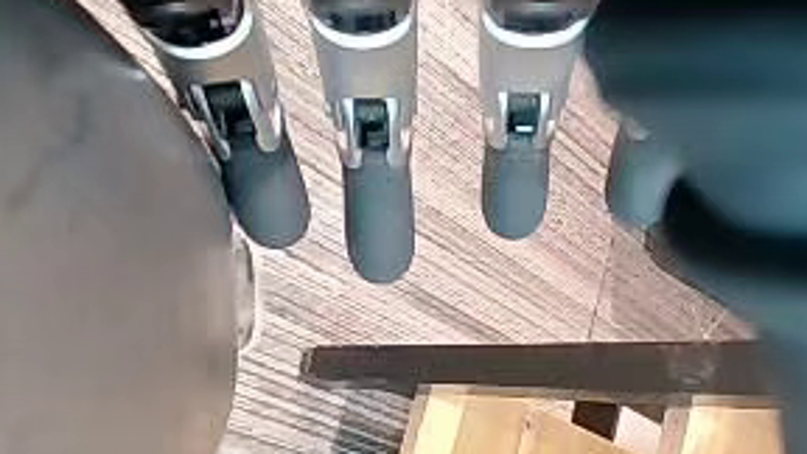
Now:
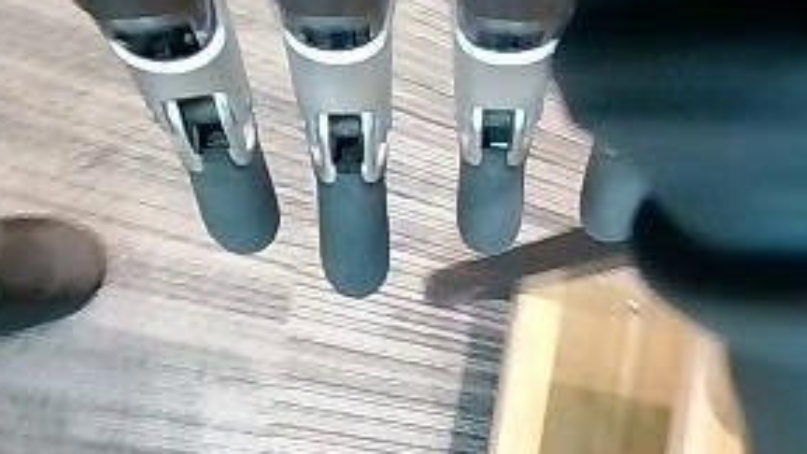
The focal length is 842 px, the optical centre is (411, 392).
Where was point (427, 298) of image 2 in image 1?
[302, 374]
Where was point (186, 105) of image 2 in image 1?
on the gripper
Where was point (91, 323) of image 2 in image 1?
out of view
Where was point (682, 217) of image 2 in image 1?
on the gripper
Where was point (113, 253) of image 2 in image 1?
out of view
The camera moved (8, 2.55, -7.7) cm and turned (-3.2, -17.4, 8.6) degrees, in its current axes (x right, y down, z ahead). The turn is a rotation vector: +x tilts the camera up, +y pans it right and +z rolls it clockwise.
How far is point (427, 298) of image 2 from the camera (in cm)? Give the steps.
In image 1: (302, 374)
Lens distortion: small
Corrected for the turn = (302, 374) rotated by (3.2, 17.4, -8.6) degrees = (554, 324)
Parallax in x = 554 - 427 = 127 px
Pixels from centre = 554 - 411 = 143 px
Depth = (focal length · move right - pixels from centre · move ahead) / parallax = (842 · 8 - 143 · (-7.7)) / 127 = (6736 - (-1101.1)) / 127 = 7837.1 / 127 = 61.7 cm
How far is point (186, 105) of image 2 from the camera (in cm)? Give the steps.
In image 1: it moves with the camera, so can't triangulate
Depth by eye ≈ 12.7 cm
